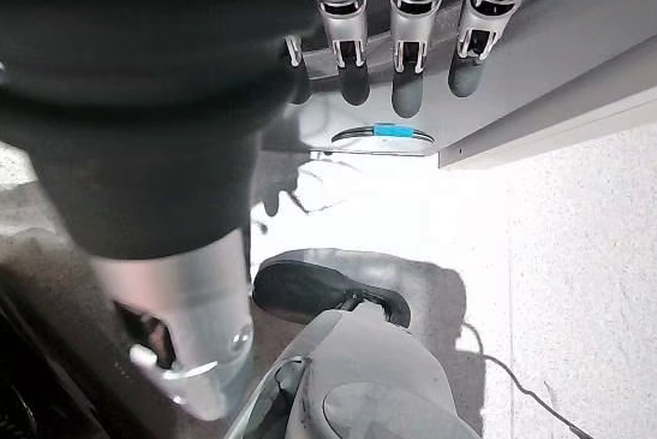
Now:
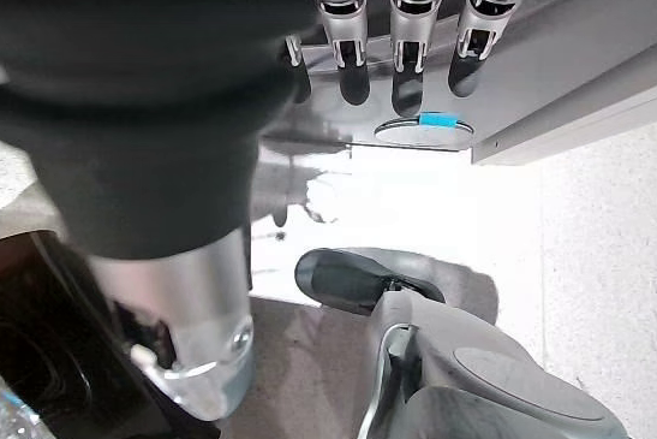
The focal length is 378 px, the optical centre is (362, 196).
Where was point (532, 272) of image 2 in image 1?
[500, 277]
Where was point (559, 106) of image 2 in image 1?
[516, 120]
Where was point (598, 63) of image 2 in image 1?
[549, 83]
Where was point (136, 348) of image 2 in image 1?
on the gripper
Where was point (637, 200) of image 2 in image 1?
[605, 201]
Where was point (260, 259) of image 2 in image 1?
hidden
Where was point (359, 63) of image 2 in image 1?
on the gripper
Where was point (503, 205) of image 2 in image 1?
[471, 209]
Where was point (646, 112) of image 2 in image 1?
[604, 129]
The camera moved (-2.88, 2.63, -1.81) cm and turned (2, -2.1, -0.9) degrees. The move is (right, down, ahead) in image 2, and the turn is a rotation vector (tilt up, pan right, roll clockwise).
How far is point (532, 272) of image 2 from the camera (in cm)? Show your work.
In image 1: (500, 277)
Lens distortion: small
Without the rotation = (500, 277) rotated by (-2, 2.1, 0.9) degrees = (516, 295)
Parallax in y = 295 - 272 = 23 px
Pixels from centre = 295 - 196 = 99 px
Depth = (focal length * move down - pixels from centre * move ahead) / parallax = (378 * 2.63 - 99 * (-1.81)) / 23 = (994.14 - (-179.19)) / 23 = 1173.33 / 23 = 51.0 cm
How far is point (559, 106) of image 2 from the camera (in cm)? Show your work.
In image 1: (516, 120)
Lens distortion: small
Without the rotation = (516, 120) rotated by (-2, 2.1, 0.9) degrees = (532, 135)
Parallax in y = 135 - 106 = 29 px
Pixels from centre = 135 - 196 = -61 px
Depth = (focal length * move down - pixels from centre * move ahead) / parallax = (378 * 2.63 - (-61) * (-1.81)) / 29 = (994.14 - 110.41) / 29 = 883.73 / 29 = 30.5 cm
